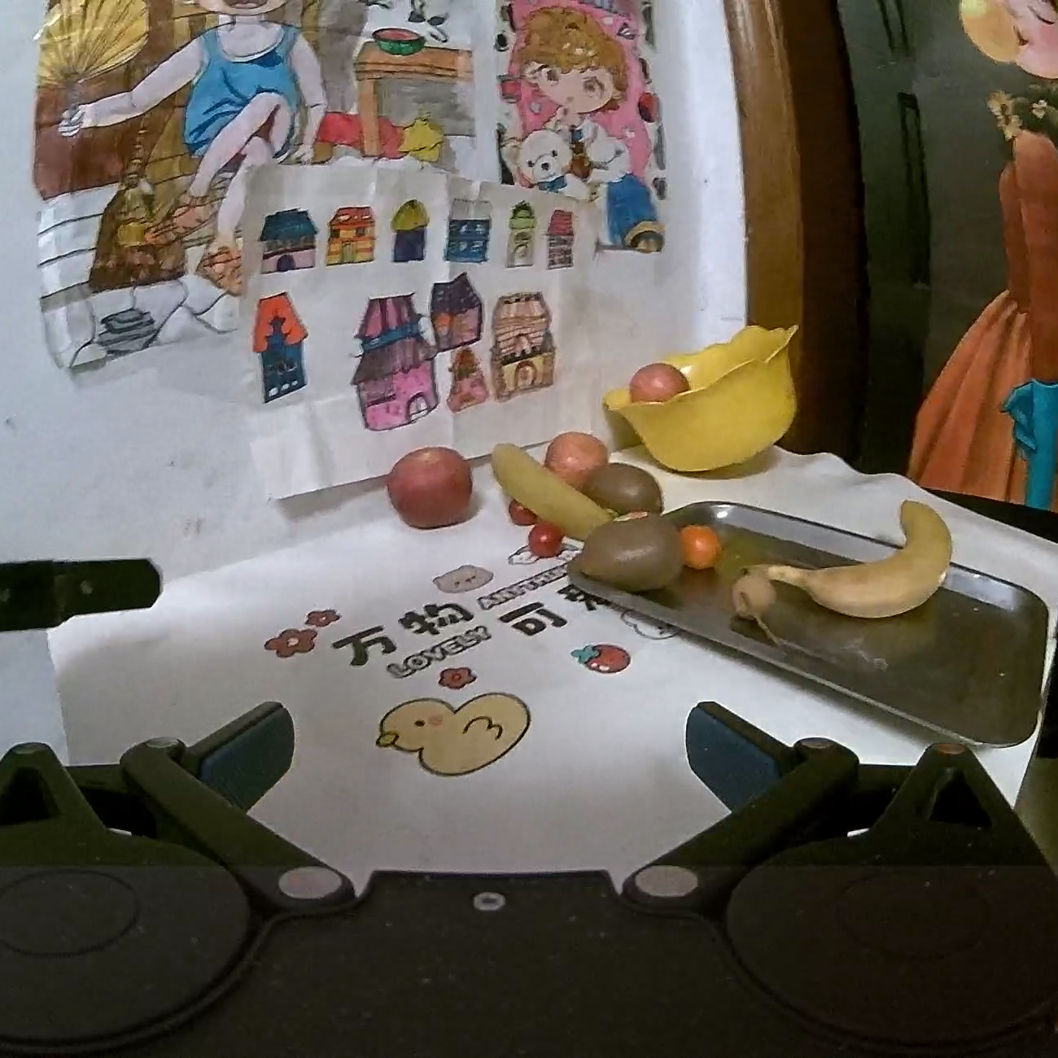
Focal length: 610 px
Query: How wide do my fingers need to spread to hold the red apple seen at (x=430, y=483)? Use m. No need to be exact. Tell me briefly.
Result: Somewhere near 0.07 m.
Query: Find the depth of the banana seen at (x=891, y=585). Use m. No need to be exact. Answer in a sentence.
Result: Its depth is about 0.31 m.
